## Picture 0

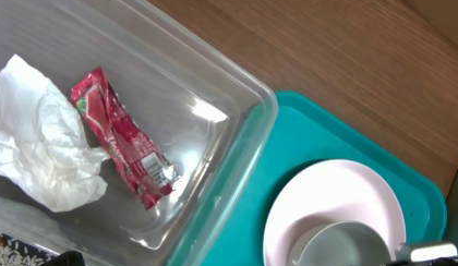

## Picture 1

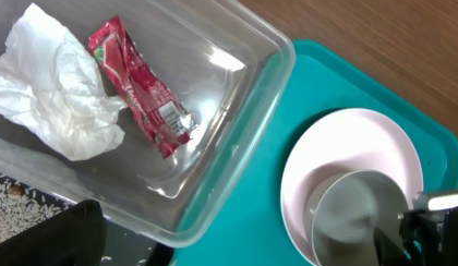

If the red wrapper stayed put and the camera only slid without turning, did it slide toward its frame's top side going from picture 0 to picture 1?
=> no
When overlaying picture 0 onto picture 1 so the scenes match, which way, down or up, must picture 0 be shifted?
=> up
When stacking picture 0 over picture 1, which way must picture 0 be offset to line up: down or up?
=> up
